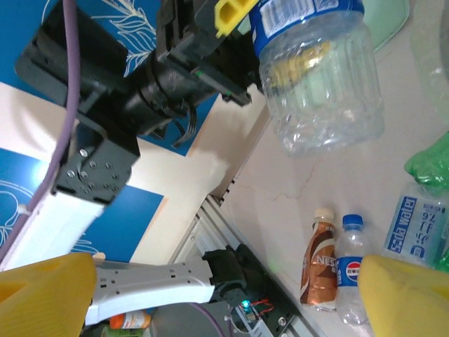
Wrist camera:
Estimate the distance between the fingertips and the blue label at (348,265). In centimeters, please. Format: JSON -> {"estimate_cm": 36.4}
